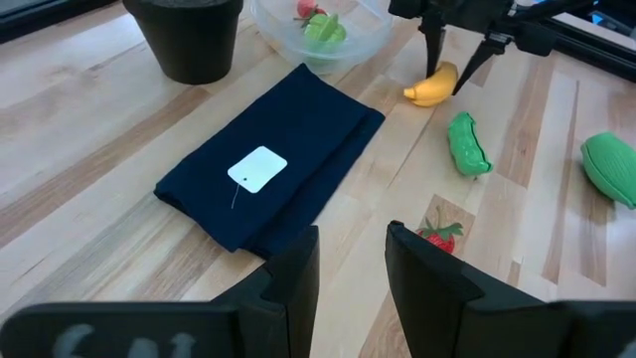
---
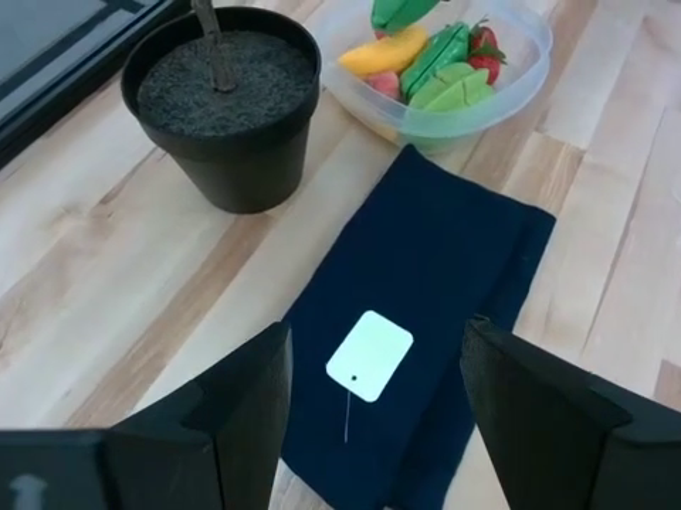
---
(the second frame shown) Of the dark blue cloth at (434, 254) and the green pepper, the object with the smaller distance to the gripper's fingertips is the dark blue cloth.
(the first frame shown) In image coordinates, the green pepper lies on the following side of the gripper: right.
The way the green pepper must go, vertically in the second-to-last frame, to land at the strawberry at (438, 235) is down.
